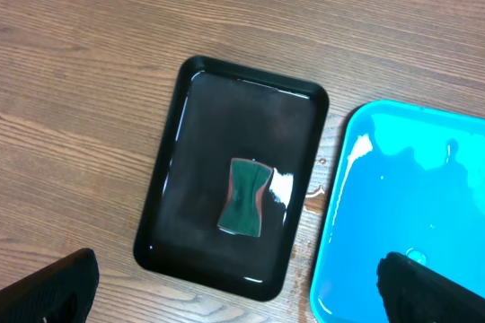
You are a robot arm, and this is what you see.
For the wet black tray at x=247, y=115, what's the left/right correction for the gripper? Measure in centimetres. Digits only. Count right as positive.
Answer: +1.0
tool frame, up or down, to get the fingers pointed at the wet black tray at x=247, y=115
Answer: down
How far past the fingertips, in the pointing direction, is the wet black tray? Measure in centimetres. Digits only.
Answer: 30.6
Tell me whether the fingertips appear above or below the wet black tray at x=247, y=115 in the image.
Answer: below
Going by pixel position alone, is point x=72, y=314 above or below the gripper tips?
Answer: below
